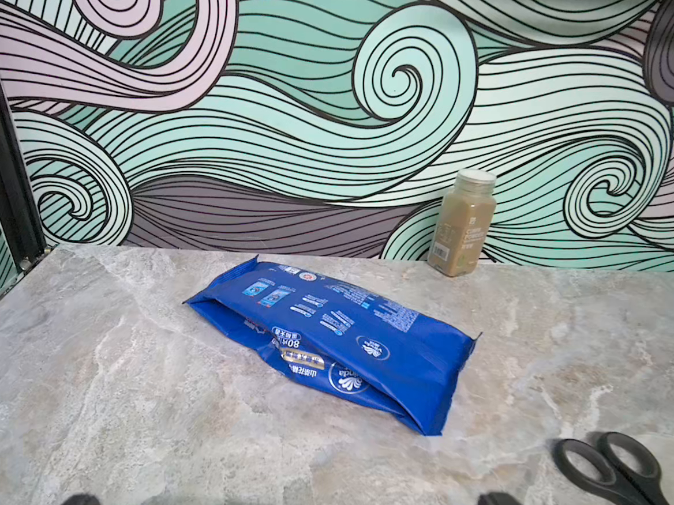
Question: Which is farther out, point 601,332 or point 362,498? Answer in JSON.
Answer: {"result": "point 601,332"}

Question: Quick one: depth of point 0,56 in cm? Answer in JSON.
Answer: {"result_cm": 37.8}

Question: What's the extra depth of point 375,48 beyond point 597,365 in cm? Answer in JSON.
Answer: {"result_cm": 7.9}

